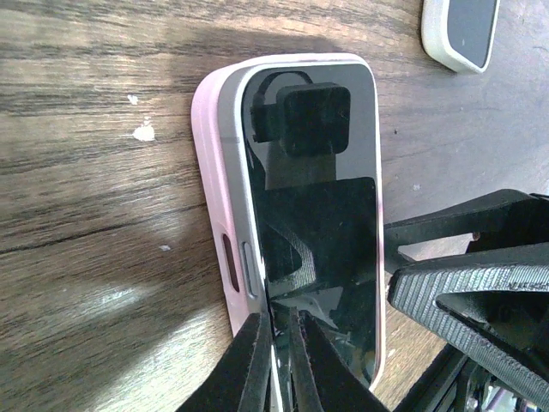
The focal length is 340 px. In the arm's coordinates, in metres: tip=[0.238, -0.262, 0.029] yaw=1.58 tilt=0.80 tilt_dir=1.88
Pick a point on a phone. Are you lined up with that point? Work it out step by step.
Phone: pixel (286, 129)
Spot straight below the gripper: (280, 331)
Gap right in the picture ~ 0.006 m
Gap up in the picture ~ 0.055 m
Picture right, in the arm's axes = (cos(yaw), sin(yaw)) = (cos(1.58), sin(1.58)) = (-0.009, 1.000)
Picture up, in the arm's axes = (-sin(yaw), cos(yaw)) = (-1.000, -0.009)
Move = gap right * picture right + gap up * picture up = 0.006 * (-0.009, 1.000) + 0.055 * (-1.000, -0.009) = (-0.055, 0.006) m
Goal = tip + move = (0.238, -0.262) + (-0.055, 0.006) = (0.183, -0.256) m
Distance to move = sqrt((-0.055)**2 + 0.006**2) = 0.055 m
Lined up (within 0.02 m)? 0.055 >= 0.02, so no
